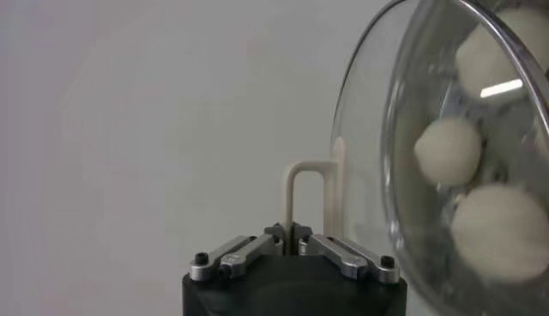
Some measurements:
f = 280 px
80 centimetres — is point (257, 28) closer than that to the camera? yes
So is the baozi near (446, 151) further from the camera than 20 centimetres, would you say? yes
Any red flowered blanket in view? no
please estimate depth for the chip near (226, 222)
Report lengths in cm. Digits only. no chip in this image
